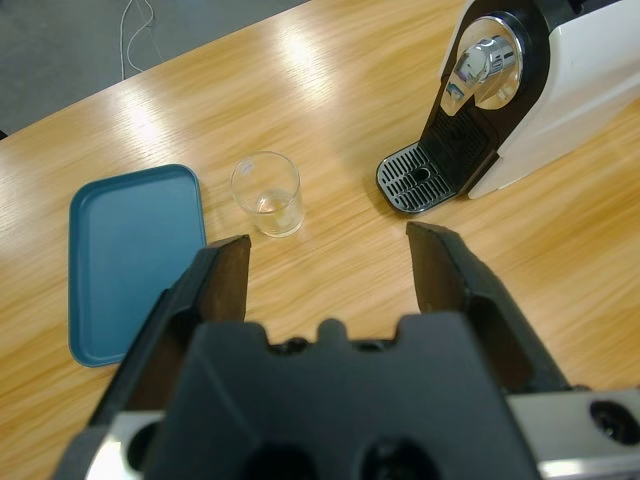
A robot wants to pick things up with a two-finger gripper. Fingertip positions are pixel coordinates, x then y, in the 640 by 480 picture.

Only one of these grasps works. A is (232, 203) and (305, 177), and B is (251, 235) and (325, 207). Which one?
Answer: A

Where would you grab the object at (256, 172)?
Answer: [[232, 207], [305, 174]]

